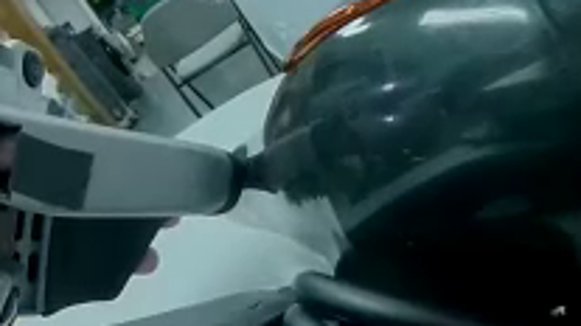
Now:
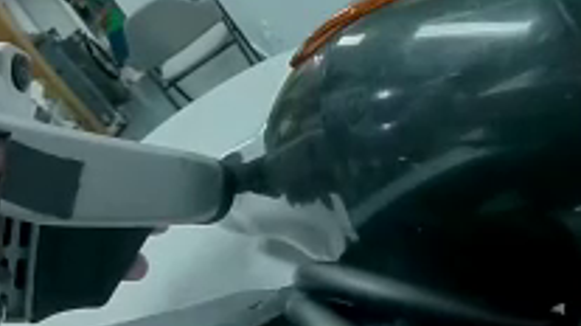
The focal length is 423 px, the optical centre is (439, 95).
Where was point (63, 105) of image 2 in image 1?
[76, 99]
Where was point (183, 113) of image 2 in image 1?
[196, 111]
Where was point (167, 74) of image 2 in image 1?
[181, 72]
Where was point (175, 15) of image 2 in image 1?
[190, 14]
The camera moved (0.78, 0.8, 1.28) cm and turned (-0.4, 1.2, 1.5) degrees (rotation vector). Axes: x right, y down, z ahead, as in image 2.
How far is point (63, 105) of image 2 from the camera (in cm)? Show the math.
In image 1: (76, 99)
Lens distortion: too large to triangulate
Estimated depth ≈ 198.7 cm
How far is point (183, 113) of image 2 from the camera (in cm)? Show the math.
In image 1: (196, 111)
Lens distortion: too large to triangulate
Estimated depth ≈ 42.0 cm
